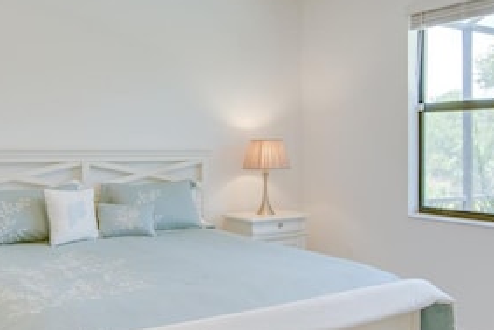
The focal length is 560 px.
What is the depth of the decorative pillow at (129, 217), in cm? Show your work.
Endpoints: (97, 219), (154, 217)
Physical span ≈ 35.4 cm
Apparent span = √((154 − 97)² + (219 − 217)²) = 57 px
Distance = focal length × physical span ÷ apparent span = 560 × 35.4 ÷ 57 = 347.8 cm
